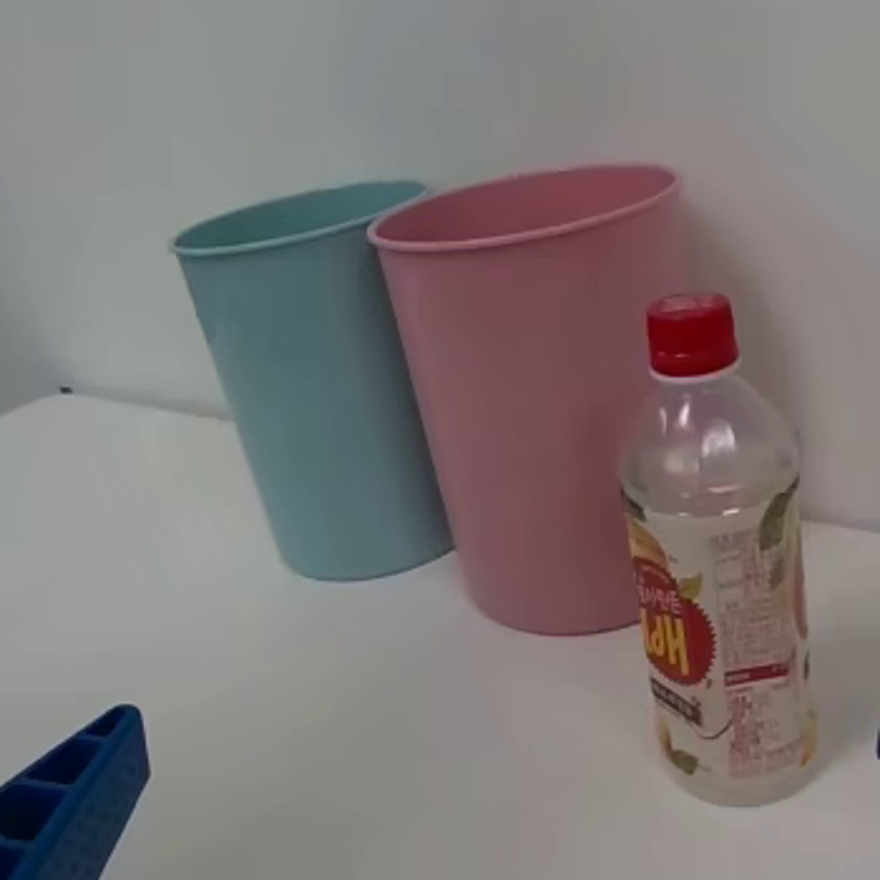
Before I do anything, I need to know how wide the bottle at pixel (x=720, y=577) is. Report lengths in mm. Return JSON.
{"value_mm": 64}
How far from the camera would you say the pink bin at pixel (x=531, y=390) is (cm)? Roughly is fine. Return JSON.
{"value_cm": 47}
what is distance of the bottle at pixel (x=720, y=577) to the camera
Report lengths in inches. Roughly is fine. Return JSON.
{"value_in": 14}
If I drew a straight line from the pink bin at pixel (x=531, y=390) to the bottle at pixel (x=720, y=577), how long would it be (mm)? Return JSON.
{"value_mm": 151}
